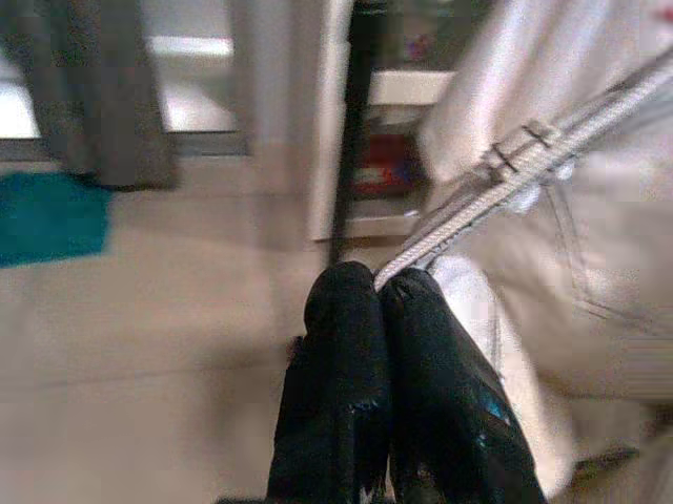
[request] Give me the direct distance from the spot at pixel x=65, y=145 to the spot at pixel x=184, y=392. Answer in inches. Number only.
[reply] 23.7
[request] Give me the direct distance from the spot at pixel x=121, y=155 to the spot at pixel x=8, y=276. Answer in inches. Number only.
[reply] 13.8
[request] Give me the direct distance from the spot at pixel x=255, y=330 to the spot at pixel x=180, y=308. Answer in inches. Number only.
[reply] 6.6
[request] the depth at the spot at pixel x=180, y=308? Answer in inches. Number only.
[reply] 35.9
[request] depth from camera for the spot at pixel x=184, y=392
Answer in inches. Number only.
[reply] 32.1
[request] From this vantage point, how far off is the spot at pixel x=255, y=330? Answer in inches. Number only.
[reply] 35.4
